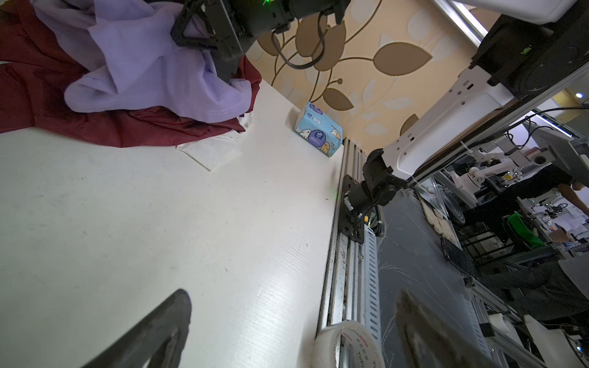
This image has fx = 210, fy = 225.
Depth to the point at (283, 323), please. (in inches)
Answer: 11.3 inches
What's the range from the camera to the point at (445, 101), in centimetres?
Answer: 35.8 centimetres
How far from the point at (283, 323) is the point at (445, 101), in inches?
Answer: 16.9 inches
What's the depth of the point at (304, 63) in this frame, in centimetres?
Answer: 65.9 centimetres
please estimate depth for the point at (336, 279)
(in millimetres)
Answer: 377 millimetres
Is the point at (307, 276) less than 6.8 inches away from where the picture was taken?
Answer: no
